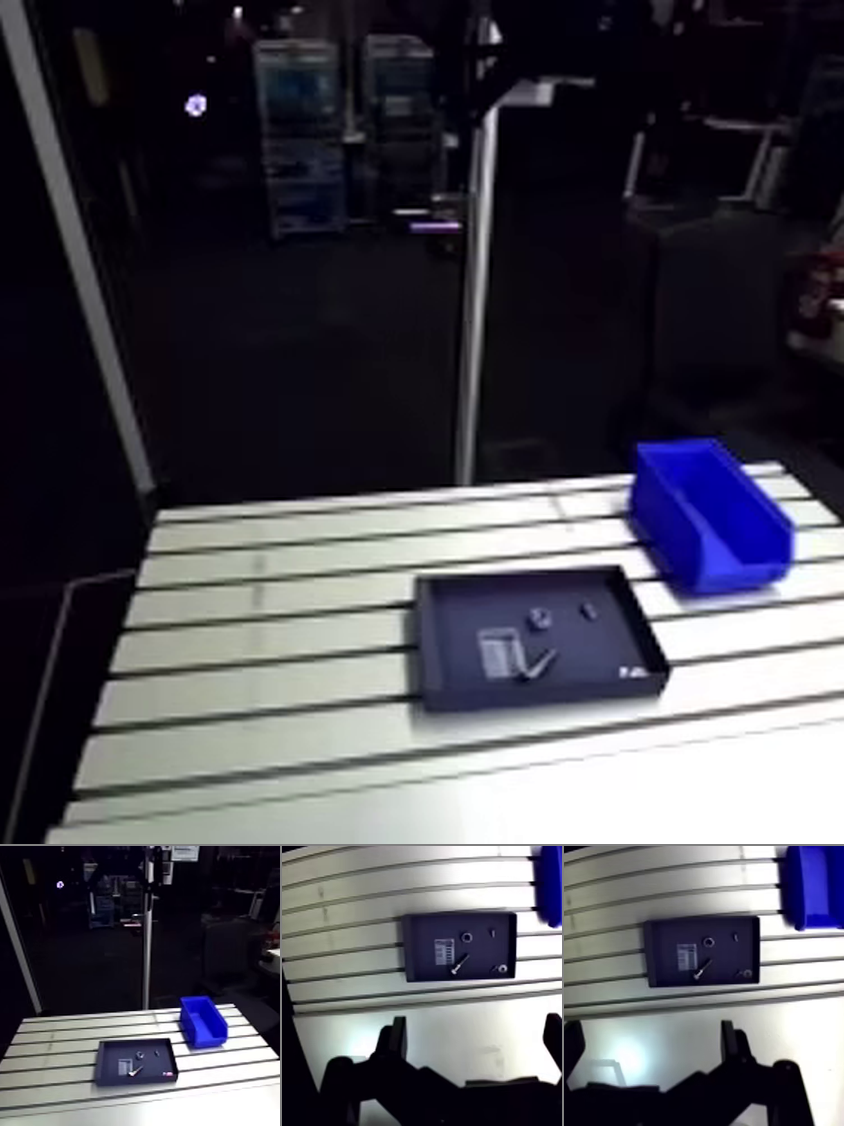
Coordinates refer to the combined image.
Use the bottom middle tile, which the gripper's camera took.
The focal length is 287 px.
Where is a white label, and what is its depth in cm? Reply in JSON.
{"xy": [444, 950], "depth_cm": 54.1}
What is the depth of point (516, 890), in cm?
50.3
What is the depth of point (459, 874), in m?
0.496
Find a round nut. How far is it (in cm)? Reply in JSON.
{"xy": [468, 936], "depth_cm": 52.9}
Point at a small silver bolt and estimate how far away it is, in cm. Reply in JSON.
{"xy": [460, 965], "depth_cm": 54.3}
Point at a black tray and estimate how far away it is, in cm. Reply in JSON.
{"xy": [417, 969], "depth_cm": 55.4}
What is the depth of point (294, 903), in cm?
51.4
